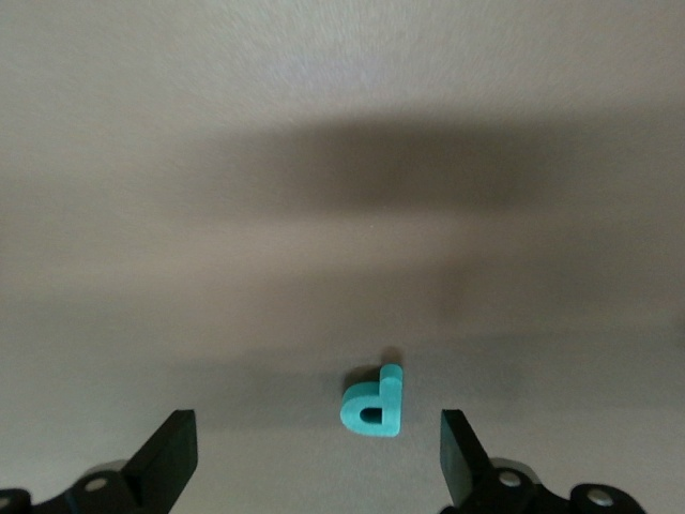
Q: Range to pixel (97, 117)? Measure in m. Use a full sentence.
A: Along the camera's viewing axis, pixel (97, 117) is 0.142 m out.
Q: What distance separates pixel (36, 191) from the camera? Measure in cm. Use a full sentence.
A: Looking through the camera, pixel (36, 191) is about 15.4 cm away.
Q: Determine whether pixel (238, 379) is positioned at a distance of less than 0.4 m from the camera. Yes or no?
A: Yes.
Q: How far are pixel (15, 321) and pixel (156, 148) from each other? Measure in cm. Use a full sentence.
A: Pixel (15, 321) and pixel (156, 148) sit about 10.7 cm from each other.
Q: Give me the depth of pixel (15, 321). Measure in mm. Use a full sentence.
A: From the viewpoint of this photo, pixel (15, 321) is 179 mm away.
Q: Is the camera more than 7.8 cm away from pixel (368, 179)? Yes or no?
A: Yes.
